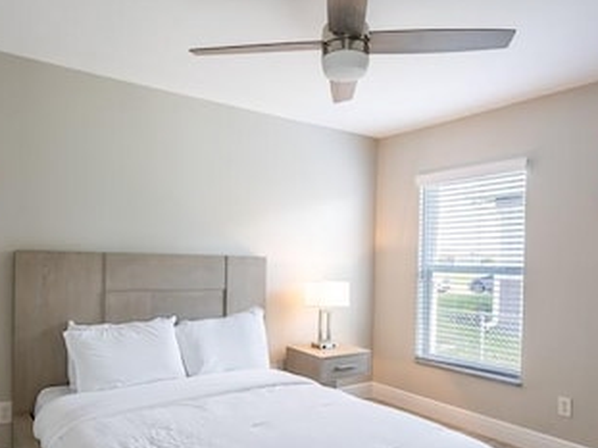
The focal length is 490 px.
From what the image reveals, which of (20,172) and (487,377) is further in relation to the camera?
(487,377)

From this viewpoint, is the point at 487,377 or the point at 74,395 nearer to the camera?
the point at 74,395

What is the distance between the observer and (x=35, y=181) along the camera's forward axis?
286cm

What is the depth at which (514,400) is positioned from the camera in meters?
3.42

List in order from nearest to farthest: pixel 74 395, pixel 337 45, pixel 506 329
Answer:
pixel 337 45
pixel 74 395
pixel 506 329

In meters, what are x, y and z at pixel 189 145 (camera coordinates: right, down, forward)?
(-0.79, -0.55, 3.50)

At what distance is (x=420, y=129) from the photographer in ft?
14.0

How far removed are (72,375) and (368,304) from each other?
2729 millimetres

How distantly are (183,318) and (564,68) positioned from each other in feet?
9.28

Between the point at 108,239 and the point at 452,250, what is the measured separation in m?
2.65

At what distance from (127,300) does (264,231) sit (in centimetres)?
124

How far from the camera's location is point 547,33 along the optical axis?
2570mm

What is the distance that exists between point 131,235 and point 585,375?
3073 millimetres

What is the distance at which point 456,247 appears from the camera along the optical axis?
3980 millimetres

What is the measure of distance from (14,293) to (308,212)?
2.29m

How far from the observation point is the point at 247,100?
362cm

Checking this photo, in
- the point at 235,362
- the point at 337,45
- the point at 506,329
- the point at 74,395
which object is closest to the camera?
the point at 337,45

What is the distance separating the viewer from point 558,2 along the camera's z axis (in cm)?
229

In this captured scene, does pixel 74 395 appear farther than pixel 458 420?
No

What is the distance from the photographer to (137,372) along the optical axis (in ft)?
8.52

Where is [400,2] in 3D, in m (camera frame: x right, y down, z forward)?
(0.45, -0.97, 2.27)

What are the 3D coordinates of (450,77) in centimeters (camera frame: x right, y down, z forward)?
(93, -89, 312)

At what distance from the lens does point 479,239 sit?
150 inches
